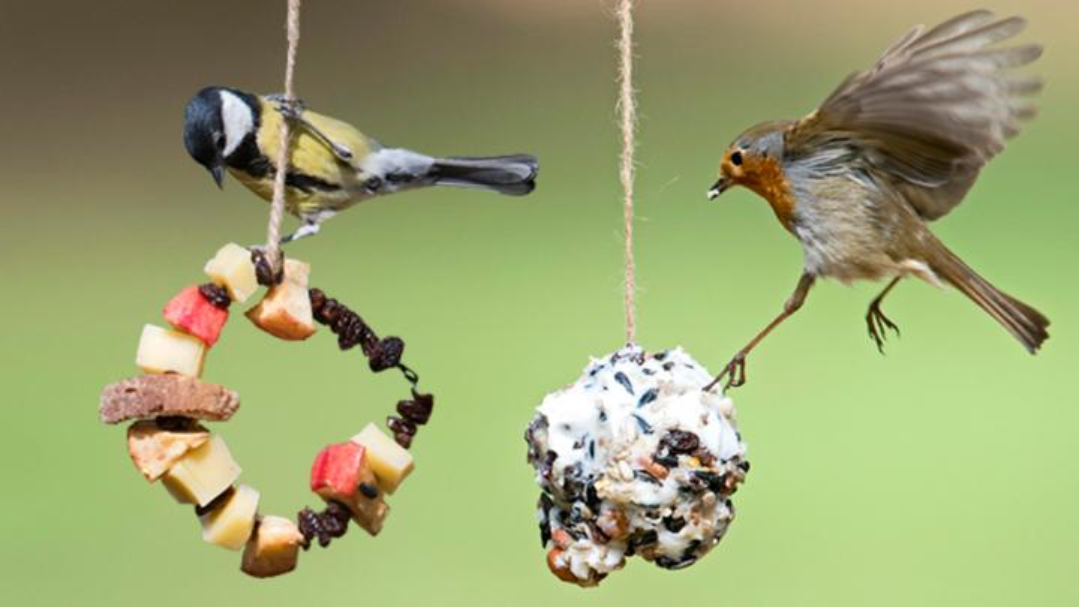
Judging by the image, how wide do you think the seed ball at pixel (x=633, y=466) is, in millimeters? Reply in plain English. The breadth of the seed ball at pixel (x=633, y=466) is about 87 millimeters.
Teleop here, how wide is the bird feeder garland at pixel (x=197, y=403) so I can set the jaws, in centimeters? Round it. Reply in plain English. The physical width of the bird feeder garland at pixel (x=197, y=403) comes out to 12 centimeters.
